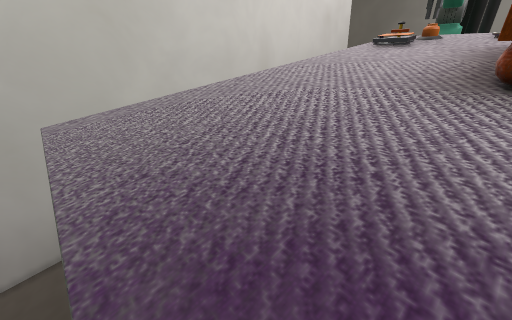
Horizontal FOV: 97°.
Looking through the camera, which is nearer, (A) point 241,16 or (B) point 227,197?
(B) point 227,197

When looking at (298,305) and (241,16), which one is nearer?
(298,305)

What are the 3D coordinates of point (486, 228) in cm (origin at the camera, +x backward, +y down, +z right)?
(-12.2, 3.7, 12.4)

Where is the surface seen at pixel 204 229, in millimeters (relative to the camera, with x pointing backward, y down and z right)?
(-140, 43, -32)

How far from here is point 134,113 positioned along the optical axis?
1.229 feet

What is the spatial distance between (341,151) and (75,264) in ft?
0.68

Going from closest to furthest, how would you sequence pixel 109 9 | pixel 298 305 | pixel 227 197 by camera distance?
1. pixel 298 305
2. pixel 227 197
3. pixel 109 9

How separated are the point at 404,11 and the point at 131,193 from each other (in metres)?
3.14

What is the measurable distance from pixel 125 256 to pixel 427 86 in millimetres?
439

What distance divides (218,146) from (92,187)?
0.12m

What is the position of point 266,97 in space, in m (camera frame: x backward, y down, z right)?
(-0.383, -0.106, 0.018)

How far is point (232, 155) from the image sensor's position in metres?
0.22

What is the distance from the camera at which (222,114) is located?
0.33m

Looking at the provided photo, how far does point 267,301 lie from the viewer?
0.329 feet

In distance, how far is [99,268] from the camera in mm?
123

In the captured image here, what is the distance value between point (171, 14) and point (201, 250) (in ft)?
4.03

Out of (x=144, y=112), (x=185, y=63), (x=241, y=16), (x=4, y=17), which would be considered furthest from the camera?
(x=241, y=16)

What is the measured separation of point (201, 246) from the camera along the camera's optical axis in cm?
13.0

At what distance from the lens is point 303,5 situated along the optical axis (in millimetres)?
1583

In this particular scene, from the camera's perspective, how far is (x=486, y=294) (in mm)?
95

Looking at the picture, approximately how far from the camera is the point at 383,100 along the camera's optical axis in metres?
0.31

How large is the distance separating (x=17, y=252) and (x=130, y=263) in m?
1.29

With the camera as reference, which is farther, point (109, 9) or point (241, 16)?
point (241, 16)
